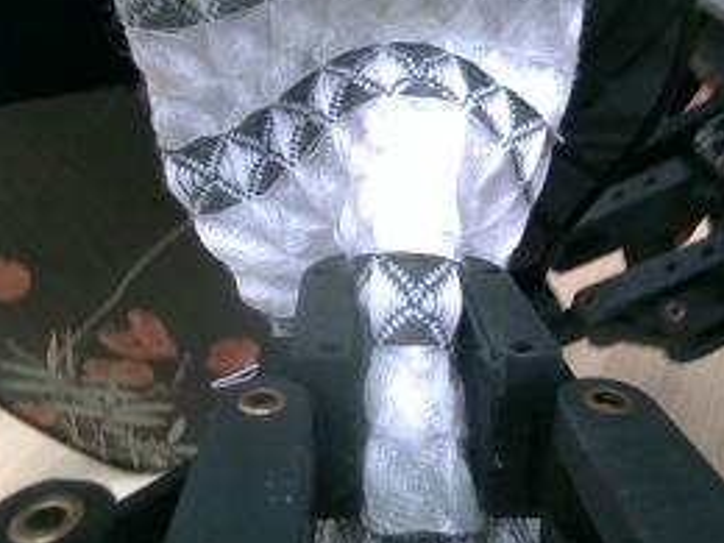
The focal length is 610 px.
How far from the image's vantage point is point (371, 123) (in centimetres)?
8.9

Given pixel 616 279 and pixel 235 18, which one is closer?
pixel 235 18

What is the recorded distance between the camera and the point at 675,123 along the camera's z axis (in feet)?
0.63

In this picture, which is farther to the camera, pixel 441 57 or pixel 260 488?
pixel 441 57

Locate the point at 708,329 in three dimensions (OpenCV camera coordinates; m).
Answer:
(0.095, 0.016, 0.168)

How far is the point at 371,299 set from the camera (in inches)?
3.23

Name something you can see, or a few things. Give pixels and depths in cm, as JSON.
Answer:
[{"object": "bunched patterned cloth", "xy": [366, 115], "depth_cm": 8.9}]

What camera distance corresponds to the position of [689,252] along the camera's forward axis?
0.17 metres

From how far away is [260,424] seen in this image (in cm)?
6.4

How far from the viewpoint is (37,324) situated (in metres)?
0.17

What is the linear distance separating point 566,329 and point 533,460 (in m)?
0.11

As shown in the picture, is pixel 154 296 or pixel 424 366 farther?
pixel 154 296

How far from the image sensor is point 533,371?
0.233 ft

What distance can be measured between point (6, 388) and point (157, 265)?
78 millimetres

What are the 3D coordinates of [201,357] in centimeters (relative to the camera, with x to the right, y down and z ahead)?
(-5.1, 2.8, 19.1)

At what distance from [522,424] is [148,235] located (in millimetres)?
111

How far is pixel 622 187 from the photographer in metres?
0.19

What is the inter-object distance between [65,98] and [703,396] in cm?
30.0
